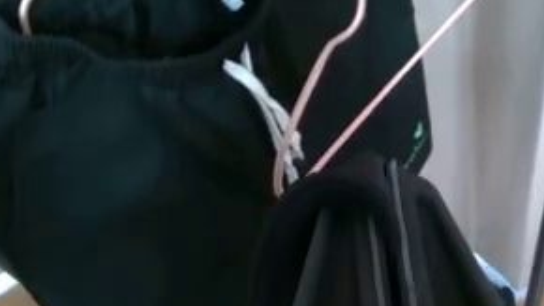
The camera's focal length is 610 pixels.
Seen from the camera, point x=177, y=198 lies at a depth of 21.1 inches.
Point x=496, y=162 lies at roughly 39.0 inches from the camera.
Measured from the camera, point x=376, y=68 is 28.0 inches away.
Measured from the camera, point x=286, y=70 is 20.5 inches away.
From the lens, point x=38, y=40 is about 15.2 inches away.
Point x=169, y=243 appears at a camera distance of 21.8 inches.
